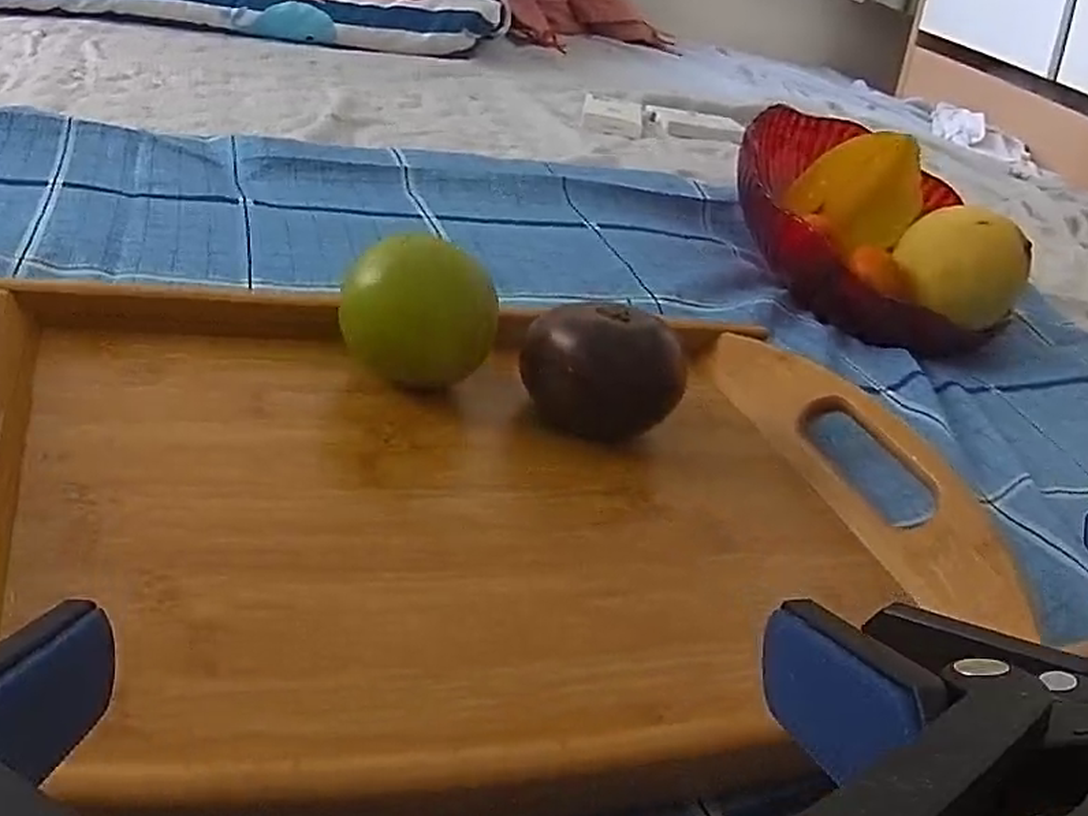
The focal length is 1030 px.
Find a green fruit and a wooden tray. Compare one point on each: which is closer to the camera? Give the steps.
Green fruit: pixel (416, 316), depth ≈ 36.5 cm
Wooden tray: pixel (384, 611), depth ≈ 28.5 cm
Comparison: 28.5 < 36.5
Closer: wooden tray
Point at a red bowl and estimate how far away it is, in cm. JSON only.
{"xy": [787, 137], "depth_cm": 65.3}
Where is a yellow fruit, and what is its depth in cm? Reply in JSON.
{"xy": [962, 260], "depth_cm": 55.1}
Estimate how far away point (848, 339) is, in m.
0.575
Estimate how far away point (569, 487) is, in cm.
35.8
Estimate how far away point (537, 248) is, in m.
0.593
